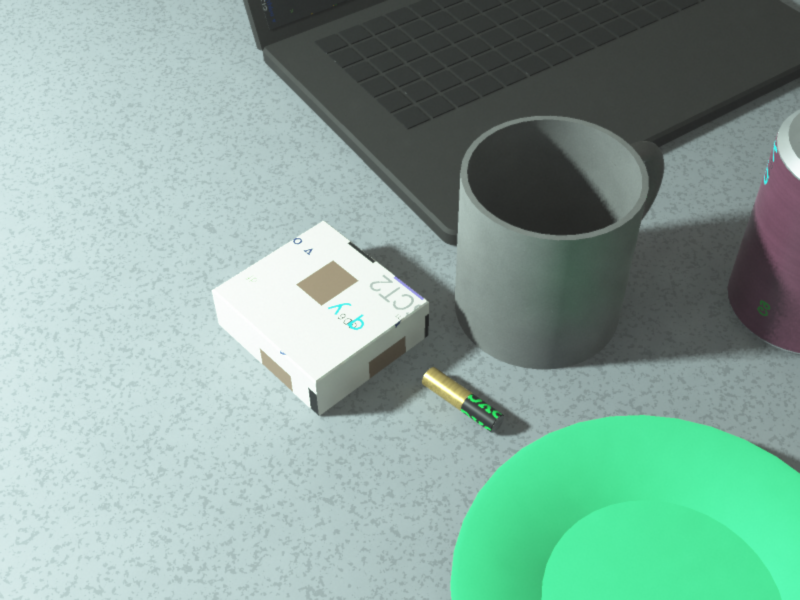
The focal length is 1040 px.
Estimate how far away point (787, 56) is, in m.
0.68
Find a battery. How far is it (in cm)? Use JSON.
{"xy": [463, 399], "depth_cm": 50.3}
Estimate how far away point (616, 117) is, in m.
0.64
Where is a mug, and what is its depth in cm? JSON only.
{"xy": [545, 275], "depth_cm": 47.6}
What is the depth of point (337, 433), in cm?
50.2
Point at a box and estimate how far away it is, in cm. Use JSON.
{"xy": [322, 315], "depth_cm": 51.6}
